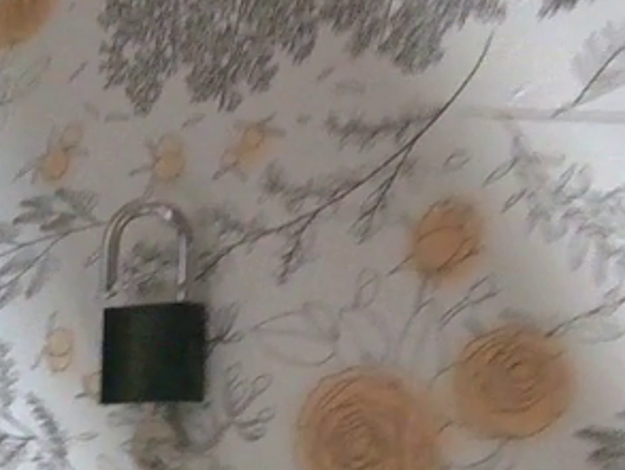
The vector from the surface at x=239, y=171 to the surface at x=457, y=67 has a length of 7.0 centimeters.
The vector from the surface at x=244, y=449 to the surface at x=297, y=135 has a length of 8.9 centimeters.
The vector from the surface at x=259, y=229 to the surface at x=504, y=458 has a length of 9.1 centimeters.
